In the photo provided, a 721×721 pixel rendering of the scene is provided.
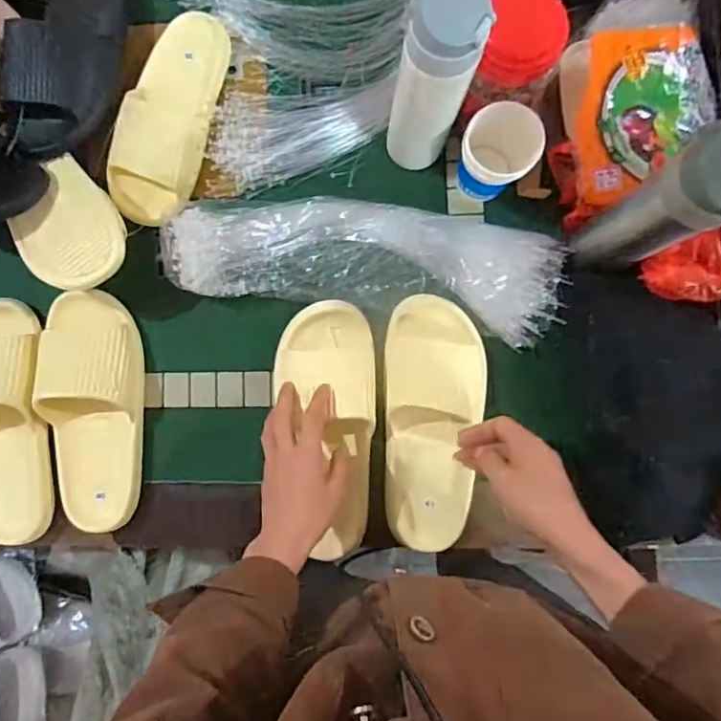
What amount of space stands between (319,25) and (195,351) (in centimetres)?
40.3

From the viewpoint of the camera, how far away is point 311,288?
61.8 cm

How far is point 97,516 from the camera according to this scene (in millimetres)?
578

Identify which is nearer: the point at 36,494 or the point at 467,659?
the point at 467,659

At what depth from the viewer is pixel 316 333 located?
611mm

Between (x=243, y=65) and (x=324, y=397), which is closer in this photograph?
(x=324, y=397)

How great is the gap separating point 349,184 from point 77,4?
1.206 ft

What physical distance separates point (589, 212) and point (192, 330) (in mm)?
447

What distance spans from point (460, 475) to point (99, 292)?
0.448 m

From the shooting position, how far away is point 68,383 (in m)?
0.560

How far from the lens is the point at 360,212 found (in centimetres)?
61.6

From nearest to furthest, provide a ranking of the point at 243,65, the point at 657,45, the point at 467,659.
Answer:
the point at 467,659
the point at 657,45
the point at 243,65

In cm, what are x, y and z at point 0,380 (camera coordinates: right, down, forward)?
(-39.7, 2.1, 56.9)

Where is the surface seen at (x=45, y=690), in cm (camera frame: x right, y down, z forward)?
(-38.6, 40.2, 64.3)

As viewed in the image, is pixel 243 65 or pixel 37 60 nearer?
pixel 37 60

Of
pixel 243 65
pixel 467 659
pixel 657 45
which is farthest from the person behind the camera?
pixel 243 65

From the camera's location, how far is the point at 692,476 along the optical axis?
58.3 centimetres

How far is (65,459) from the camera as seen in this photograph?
577 mm

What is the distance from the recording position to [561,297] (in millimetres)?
595

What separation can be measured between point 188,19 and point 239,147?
0.548 ft

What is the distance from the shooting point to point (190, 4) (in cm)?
63.1

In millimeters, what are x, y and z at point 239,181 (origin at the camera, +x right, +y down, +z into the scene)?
(-143, -208, 628)

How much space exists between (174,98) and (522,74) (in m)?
0.374
